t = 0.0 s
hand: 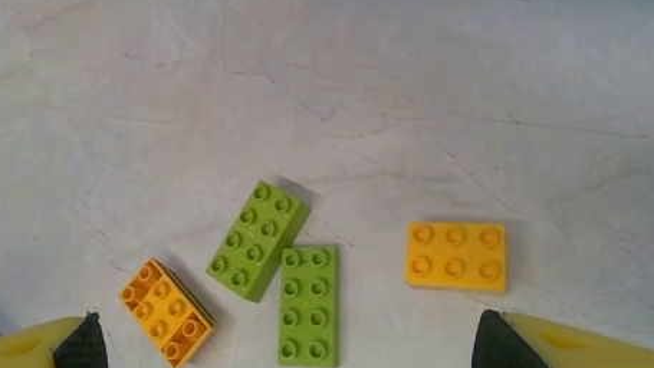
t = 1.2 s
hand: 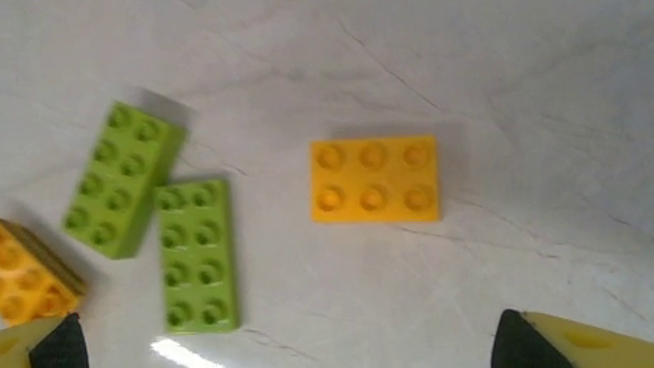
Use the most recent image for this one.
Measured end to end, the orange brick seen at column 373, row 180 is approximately 4.8 centimeters.
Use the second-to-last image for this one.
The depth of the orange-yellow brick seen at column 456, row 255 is 27.8 centimeters.
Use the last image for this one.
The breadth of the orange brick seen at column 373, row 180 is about 3.1 centimeters.
